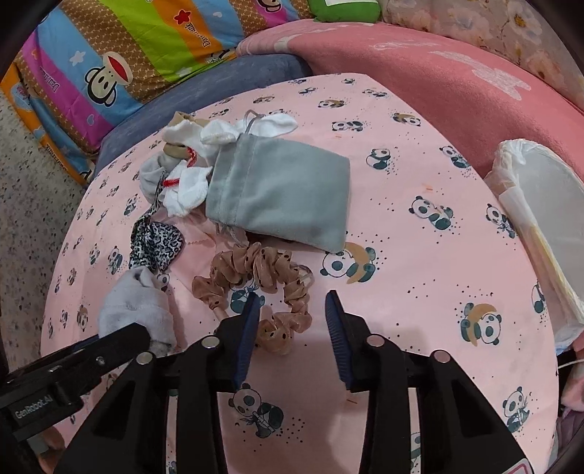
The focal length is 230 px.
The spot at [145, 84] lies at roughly 54 cm from the camera.
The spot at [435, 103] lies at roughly 28 cm from the camera.
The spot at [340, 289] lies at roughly 13 cm from the camera.
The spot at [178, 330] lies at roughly 14 cm from the camera.
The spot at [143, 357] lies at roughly 6 cm from the camera.
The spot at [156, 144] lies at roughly 32 cm from the camera.
